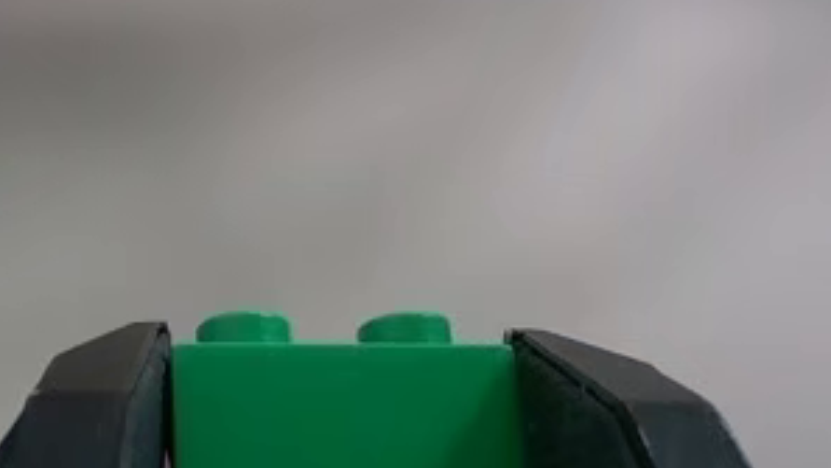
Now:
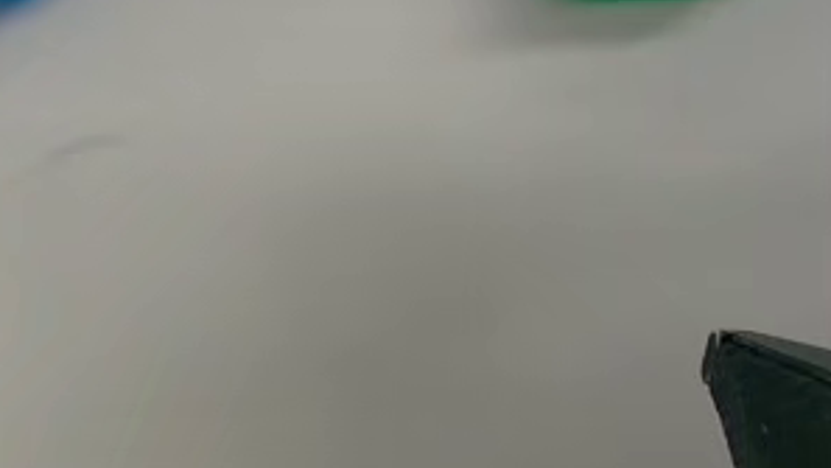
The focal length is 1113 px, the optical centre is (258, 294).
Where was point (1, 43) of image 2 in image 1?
out of view
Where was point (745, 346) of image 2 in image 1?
on the gripper
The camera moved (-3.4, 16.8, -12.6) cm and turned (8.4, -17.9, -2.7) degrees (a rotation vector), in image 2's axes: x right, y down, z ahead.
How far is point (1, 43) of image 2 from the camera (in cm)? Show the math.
In image 1: out of view, so can't triangulate
Estimated depth ≈ 21.1 cm
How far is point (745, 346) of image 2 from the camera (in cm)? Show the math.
In image 1: it moves with the camera, so can't triangulate
Estimated depth ≈ 10.0 cm
